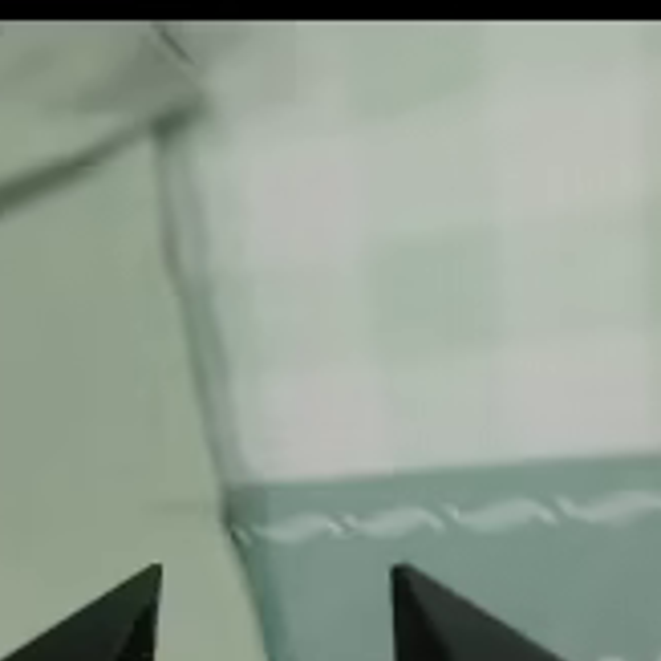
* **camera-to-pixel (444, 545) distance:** 32.6 cm
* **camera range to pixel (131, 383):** 35.2 cm
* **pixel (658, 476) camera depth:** 29.9 cm
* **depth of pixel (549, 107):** 28.6 cm
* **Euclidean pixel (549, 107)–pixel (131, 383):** 17.7 cm
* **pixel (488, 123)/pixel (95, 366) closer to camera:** pixel (488, 123)
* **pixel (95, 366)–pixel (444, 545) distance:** 14.8 cm
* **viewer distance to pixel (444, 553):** 32.7 cm
